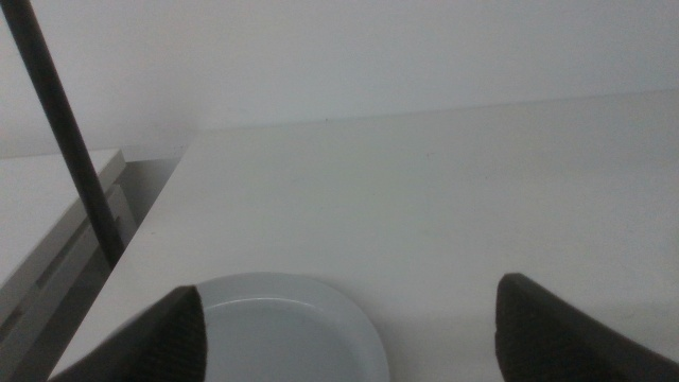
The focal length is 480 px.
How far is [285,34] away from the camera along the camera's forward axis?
56.6 centimetres

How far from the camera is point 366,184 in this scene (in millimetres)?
481

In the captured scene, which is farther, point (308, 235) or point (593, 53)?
point (593, 53)

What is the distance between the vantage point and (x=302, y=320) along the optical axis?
32.5 cm

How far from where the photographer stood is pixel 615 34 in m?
0.563

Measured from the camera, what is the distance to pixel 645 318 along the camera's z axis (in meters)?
0.297

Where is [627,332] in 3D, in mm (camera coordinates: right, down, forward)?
(170, 84, 289)

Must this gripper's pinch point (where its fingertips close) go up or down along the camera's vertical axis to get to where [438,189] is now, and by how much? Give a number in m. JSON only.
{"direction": "up", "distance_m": 0.032}

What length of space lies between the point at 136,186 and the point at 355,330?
488 mm

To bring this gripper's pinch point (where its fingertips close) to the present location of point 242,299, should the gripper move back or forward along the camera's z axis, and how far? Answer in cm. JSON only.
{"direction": "forward", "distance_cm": 22.7}

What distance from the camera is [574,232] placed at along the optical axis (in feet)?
1.240

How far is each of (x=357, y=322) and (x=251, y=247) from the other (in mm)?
139

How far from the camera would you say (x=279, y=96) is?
1.988 ft

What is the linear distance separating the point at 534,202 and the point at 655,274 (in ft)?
0.372

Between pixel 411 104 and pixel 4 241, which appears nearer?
pixel 4 241

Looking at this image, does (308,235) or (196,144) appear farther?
(196,144)

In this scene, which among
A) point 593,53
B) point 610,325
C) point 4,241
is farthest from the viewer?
point 593,53

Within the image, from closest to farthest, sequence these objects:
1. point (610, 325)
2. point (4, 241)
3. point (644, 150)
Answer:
1. point (610, 325)
2. point (4, 241)
3. point (644, 150)

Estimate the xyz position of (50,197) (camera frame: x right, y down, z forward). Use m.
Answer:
(-0.312, 0.005, 0.512)

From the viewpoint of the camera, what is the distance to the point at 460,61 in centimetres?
58.2

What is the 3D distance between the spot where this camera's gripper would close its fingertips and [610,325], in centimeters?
24.4

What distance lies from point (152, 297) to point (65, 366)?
0.073 metres

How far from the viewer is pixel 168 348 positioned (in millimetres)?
94

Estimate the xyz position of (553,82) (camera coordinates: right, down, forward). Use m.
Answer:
(0.257, -0.137, 0.594)

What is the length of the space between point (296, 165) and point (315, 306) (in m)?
0.237

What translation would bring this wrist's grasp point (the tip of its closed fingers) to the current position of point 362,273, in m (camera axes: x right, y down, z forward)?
(0.010, 0.032, 0.245)

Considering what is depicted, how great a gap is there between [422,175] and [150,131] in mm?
371
